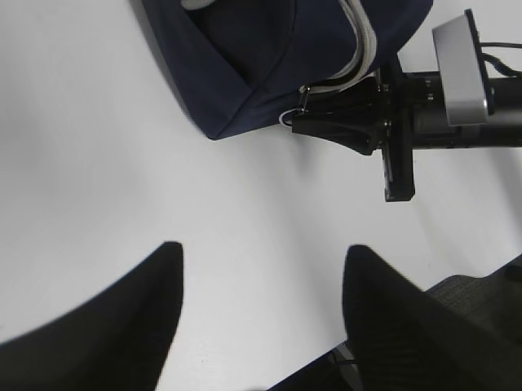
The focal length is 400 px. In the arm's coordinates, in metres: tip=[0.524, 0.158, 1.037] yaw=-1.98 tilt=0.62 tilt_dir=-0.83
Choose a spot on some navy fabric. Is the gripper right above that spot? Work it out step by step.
Navy fabric: at (240, 56)
Going straight down, the gripper lands at: (183, 269)
Offset right in the picture ≈ 0.020 m
Offset up in the picture ≈ 0.146 m
Picture right, in the arm's axes = (cos(yaw), sin(yaw)) = (cos(-1.98), sin(-1.98)) = (-0.398, -0.917)
Picture up, in the arm's axes = (-sin(yaw), cos(yaw)) = (0.917, -0.398)
Move = offset right * picture right + offset up * picture up = 0.020 * (-0.398, -0.917) + 0.146 * (0.917, -0.398) = (0.126, -0.076) m
New position = tip + move = (0.524, 0.158) + (0.126, -0.076) = (0.650, 0.082) m
Distance to move = sqrt(0.126^2 + (-0.076)^2) = 0.147 m
Lined up (within 0.02 m)? 0.147 >= 0.02, so no
